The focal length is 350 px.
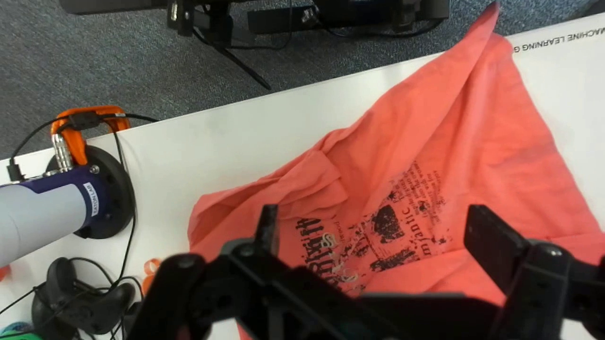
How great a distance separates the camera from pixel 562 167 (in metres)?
0.411

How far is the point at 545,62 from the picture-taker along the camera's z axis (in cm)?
38.7

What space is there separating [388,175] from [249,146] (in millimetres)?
201

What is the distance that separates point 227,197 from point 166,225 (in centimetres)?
14.0

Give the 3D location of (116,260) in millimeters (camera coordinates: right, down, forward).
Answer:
(-321, 155, 596)

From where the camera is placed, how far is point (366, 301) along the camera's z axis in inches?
3.71

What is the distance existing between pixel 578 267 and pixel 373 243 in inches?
15.04

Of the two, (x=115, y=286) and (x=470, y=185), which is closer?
(x=470, y=185)

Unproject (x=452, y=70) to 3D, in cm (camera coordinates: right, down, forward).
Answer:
(17.3, -11.7, 40.4)

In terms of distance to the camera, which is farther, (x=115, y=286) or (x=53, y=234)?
(x=115, y=286)

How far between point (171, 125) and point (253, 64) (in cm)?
86.2

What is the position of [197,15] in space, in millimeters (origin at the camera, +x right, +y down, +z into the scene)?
(-131, -192, 430)

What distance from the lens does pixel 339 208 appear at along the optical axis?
0.489 m

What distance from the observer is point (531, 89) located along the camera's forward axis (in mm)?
398

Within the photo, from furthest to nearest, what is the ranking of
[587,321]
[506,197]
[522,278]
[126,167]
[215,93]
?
[215,93] > [126,167] > [506,197] > [587,321] > [522,278]

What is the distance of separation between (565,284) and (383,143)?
368mm

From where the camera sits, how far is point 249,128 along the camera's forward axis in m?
0.496

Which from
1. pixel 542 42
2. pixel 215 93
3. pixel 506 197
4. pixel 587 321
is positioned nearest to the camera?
pixel 587 321

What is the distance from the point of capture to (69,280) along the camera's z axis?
1.974 feet

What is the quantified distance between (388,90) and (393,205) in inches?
6.03

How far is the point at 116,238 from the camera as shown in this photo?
58.5 cm

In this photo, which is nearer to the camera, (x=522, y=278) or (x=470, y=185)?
(x=522, y=278)

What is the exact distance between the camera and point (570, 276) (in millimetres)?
104
